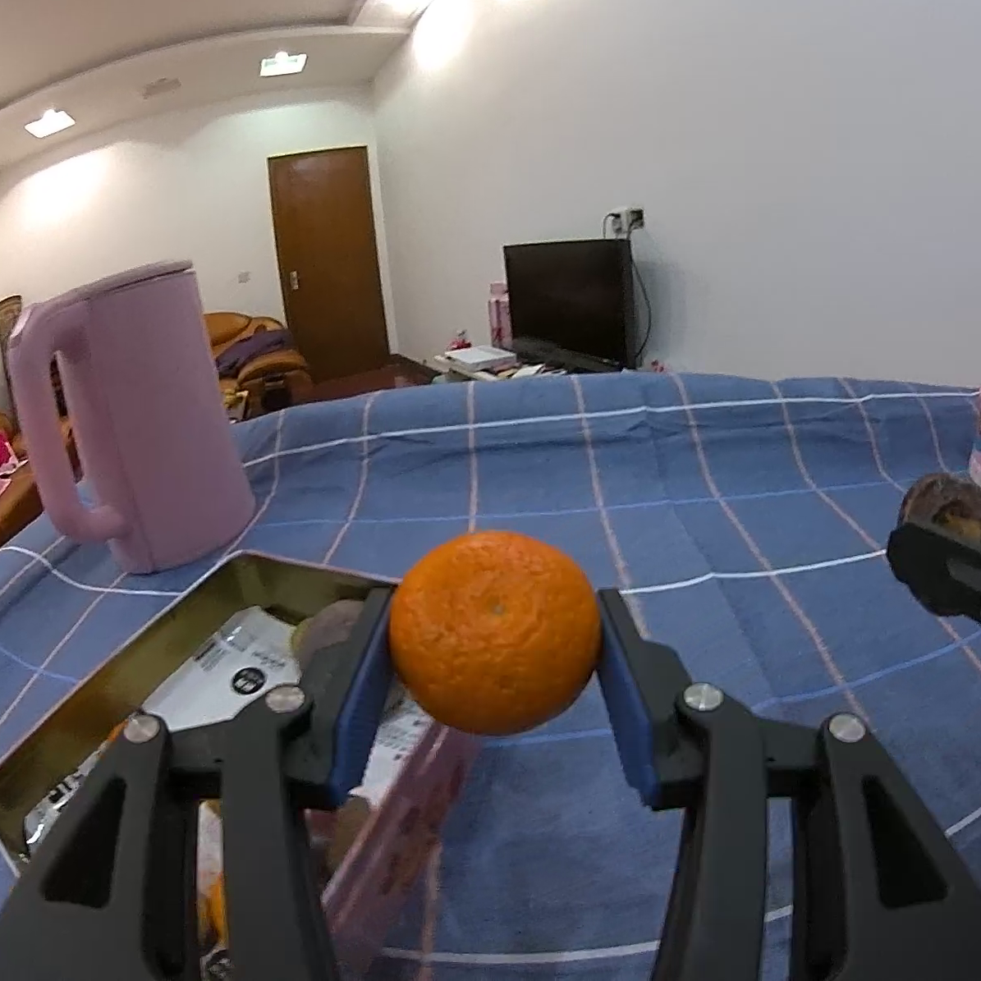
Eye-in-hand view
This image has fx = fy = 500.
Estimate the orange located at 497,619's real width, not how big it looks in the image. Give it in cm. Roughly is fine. About 4 cm, judging by the image.
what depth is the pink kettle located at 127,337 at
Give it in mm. 257 mm from the camera.
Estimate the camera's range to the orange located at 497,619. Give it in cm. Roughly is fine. I'd estimate 9 cm.
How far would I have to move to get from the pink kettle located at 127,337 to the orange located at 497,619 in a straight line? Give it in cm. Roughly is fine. Approximately 32 cm.
